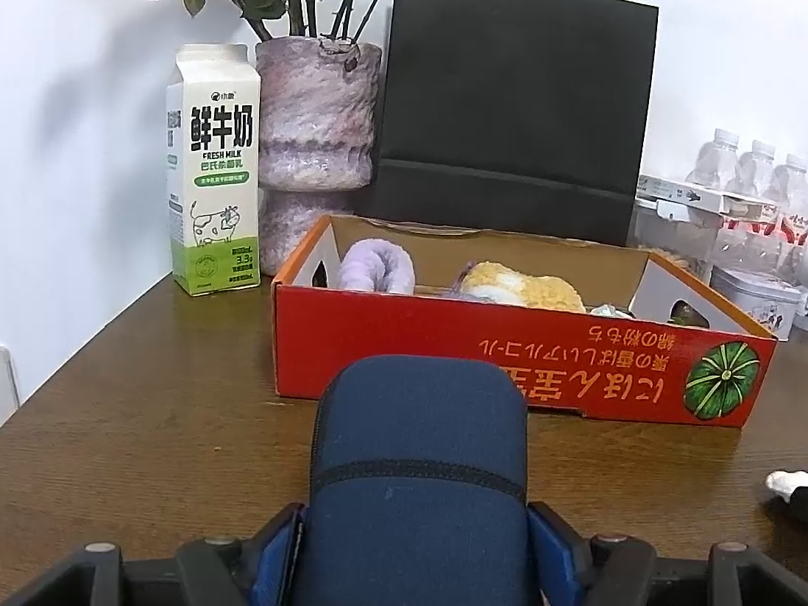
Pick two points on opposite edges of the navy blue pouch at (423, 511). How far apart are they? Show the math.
Actual span ≈ 5.6 cm
Endpoints: (309, 508), (526, 515)
Apparent span = sqrt((526 - 309)^2 + (515 - 508)^2) = 217 px
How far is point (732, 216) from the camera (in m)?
0.474
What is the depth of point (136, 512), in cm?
22.3
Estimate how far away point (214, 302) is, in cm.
46.6
